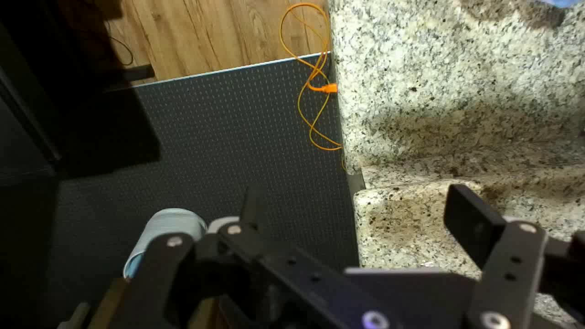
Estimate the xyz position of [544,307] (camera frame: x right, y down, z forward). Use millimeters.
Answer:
(585, 335, 787)

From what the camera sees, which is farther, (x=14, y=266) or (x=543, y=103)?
(x=14, y=266)

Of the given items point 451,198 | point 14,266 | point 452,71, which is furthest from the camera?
point 14,266

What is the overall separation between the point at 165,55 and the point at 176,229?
86.7 cm

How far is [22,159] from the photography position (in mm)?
1080

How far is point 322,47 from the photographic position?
1.394m

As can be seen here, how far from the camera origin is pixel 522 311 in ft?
0.236

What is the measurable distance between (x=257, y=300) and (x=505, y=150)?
713 millimetres

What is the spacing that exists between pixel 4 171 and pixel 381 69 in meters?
1.237

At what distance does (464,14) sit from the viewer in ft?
1.752

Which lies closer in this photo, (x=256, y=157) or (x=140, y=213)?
(x=256, y=157)

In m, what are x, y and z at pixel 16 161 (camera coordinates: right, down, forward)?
(-0.897, -0.012, 1.083)

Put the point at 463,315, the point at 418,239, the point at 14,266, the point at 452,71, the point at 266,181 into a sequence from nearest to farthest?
the point at 463,315 < the point at 452,71 < the point at 418,239 < the point at 266,181 < the point at 14,266

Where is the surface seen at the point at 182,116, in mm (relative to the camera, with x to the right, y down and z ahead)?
(-520, -227, 1556)

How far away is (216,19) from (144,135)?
26.08 inches

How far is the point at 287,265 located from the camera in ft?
0.296

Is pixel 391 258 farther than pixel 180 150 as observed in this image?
No

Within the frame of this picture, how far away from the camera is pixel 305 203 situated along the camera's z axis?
1.855 m

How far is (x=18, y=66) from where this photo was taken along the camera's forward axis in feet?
3.355

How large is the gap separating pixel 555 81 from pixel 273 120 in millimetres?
1122

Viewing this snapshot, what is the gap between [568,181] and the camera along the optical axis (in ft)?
1.898

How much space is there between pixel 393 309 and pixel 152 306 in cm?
5.8

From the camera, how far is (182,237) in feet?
0.358
